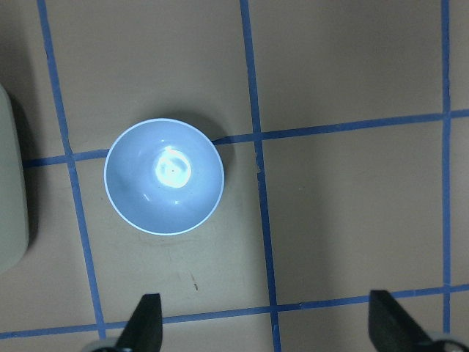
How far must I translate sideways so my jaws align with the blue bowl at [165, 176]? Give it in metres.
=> Just about 0.106 metres to the left.
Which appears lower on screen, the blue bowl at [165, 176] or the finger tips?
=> In the shot, the finger tips appear lower than the blue bowl at [165, 176].
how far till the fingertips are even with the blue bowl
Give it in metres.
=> The blue bowl: 0.279 metres.
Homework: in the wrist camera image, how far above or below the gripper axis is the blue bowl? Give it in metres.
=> Should be 0.027 metres up.
